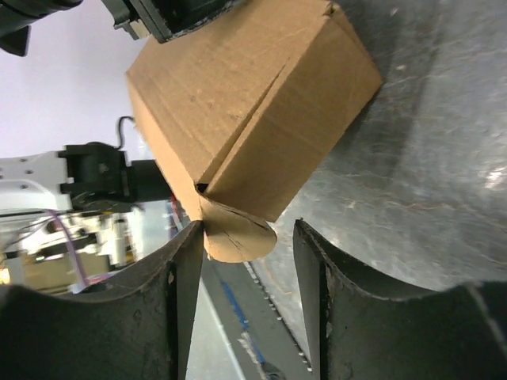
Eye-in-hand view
Operator: Along the gripper's pointing direction, how far is the fingertip plane from the box located at 261,103 (cm)? Roughly is fine. Tell me briefly.
Robot: The gripper's remaining advance to be level with the box located at 261,103 is 3 centimetres.
